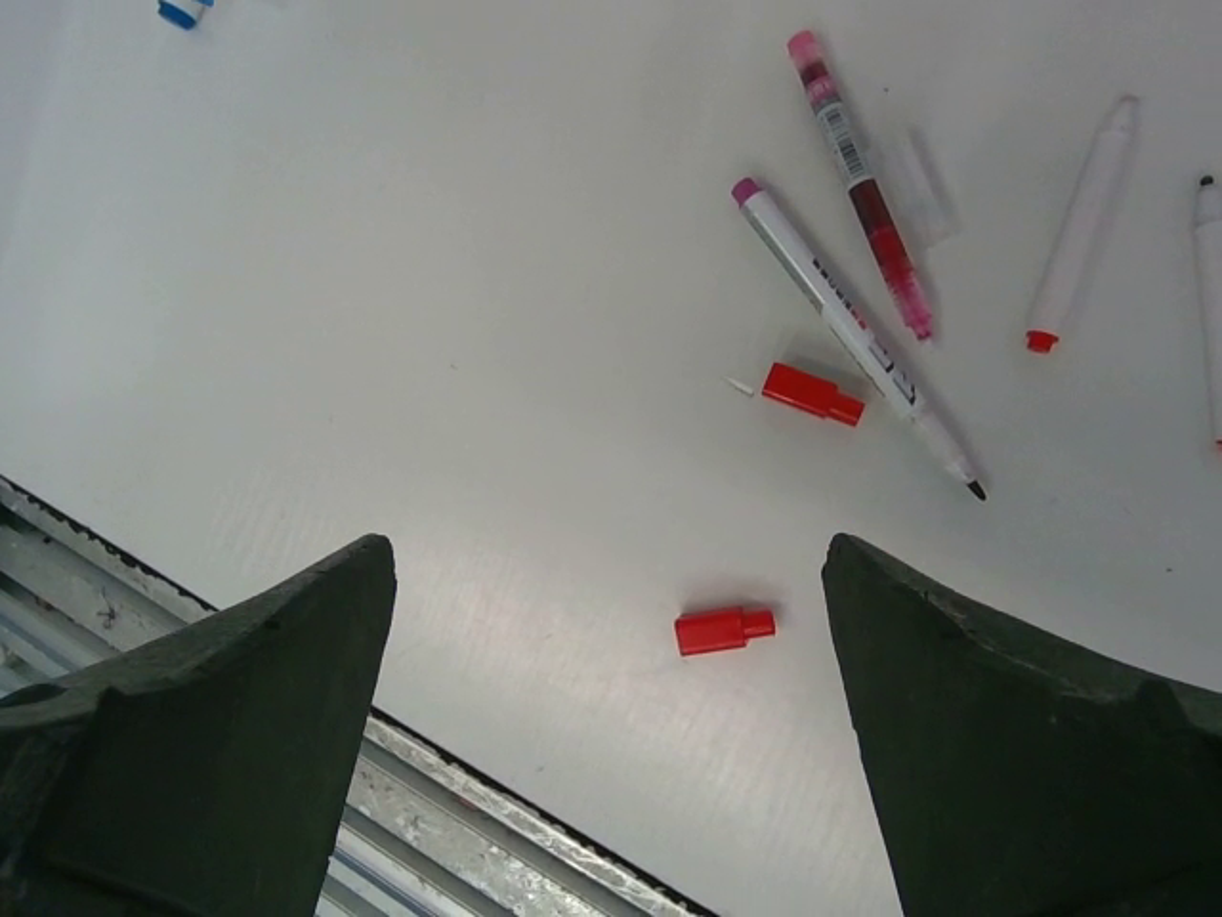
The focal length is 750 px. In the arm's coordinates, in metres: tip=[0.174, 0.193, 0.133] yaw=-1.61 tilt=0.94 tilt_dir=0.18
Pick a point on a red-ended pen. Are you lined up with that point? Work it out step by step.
Red-ended pen: pixel (1079, 220)
Spot straight below the gripper: (706, 509)
Offset right in the image ~ 0.120 m
Offset up in the image ~ 0.095 m
Image right, in the arm's axes = (cos(yaw), sin(yaw)) = (cos(-1.61), sin(-1.61)) = (-0.039, -0.999)
Image up, in the arm's axes = (-sin(yaw), cos(yaw)) = (0.999, -0.039)
Move = offset right * image right + offset up * image up = 0.120 * (-0.039, -0.999) + 0.095 * (0.999, -0.039) = (0.090, -0.124) m
Goal = tip + move = (0.174, 0.193) + (0.090, -0.124) = (0.264, 0.069) m
Length of the move = sqrt(0.090**2 + (-0.124)**2) = 0.153 m
Lined up (within 0.02 m)? 0.153 >= 0.02, so no
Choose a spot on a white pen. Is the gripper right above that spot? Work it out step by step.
White pen: pixel (850, 335)
Spot straight below the gripper: (706, 509)
Offset right in the image ~ 0.050 m
Offset up in the image ~ 0.060 m
Image right, in the arm's axes = (cos(yaw), sin(yaw)) = (cos(-1.61), sin(-1.61)) = (-0.039, -0.999)
Image up, in the arm's axes = (-sin(yaw), cos(yaw)) = (0.999, -0.039)
Move = offset right * image right + offset up * image up = 0.050 * (-0.039, -0.999) + 0.060 * (0.999, -0.039) = (0.058, -0.052) m
Goal = tip + move = (0.174, 0.193) + (0.058, -0.052) = (0.232, 0.141) m
Length of the move = sqrt(0.058**2 + (-0.052)**2) = 0.078 m
Lined up (within 0.02 m)? 0.078 >= 0.02, so no
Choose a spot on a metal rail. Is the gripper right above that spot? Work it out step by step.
Metal rail: pixel (478, 841)
Spot straight below the gripper: (706, 509)
Offset right in the image ~ -0.090 m
Offset up in the image ~ -0.132 m
Image right, in the arm's axes = (cos(yaw), sin(yaw)) = (cos(-1.61), sin(-1.61)) = (-0.039, -0.999)
Image up, in the arm's axes = (-sin(yaw), cos(yaw)) = (0.999, -0.039)
Move = offset right * image right + offset up * image up = -0.090 * (-0.039, -0.999) + (-0.132) * (0.999, -0.039) = (-0.128, 0.095) m
Goal = tip + move = (0.174, 0.193) + (-0.128, 0.095) = (0.046, 0.288) m
Length of the move = sqrt((-0.128)**2 + 0.095**2) = 0.159 m
Lined up (within 0.02 m)? 0.159 >= 0.02, so no
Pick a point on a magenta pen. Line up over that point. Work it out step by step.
Magenta pen: pixel (860, 182)
Spot straight below the gripper: (706, 509)
Offset right in the image ~ 0.053 m
Offset up in the image ~ 0.112 m
Image right, in the arm's axes = (cos(yaw), sin(yaw)) = (cos(-1.61), sin(-1.61)) = (-0.039, -0.999)
Image up, in the arm's axes = (-sin(yaw), cos(yaw)) = (0.999, -0.039)
Move = offset right * image right + offset up * image up = 0.053 * (-0.039, -0.999) + 0.112 * (0.999, -0.039) = (0.110, -0.057) m
Goal = tip + move = (0.174, 0.193) + (0.110, -0.057) = (0.284, 0.136) m
Length of the move = sqrt(0.110**2 + (-0.057)**2) = 0.124 m
Lined up before the move (within 0.02 m)? 0.124 >= 0.02, so no
